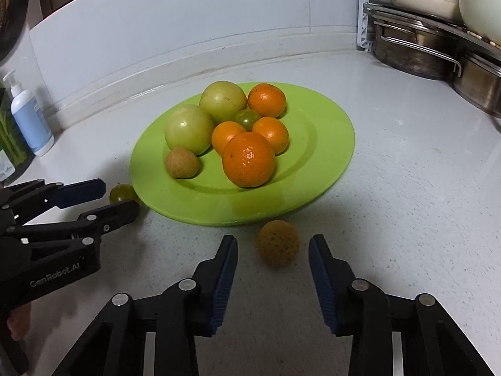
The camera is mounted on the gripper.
Pick the larger one by real-world size: the small tan round fruit near column 181, row 162 or the biggest mandarin. biggest mandarin
The small rough-skinned orange fruit near column 278, row 243 is the destination. Which way should the small tan round fruit near column 181, row 162 be pushed: left or right? right
Is the small rough-skinned orange fruit near column 278, row 243 too wide to fit in a gripper that opens to 6 cm? No.
For the small rough-skinned orange fruit near column 278, row 243 to reach the small tan round fruit near column 181, row 162, which vertical direction in the image does it need to move? up
To move the small rough-skinned orange fruit near column 278, row 243 onto the spot where the biggest mandarin near column 249, row 159 is, which way and how far in camera left/right, up/down and forward/back? (in cm) Use signs: + is right and up and forward. -1.9, 4.9, 3.1
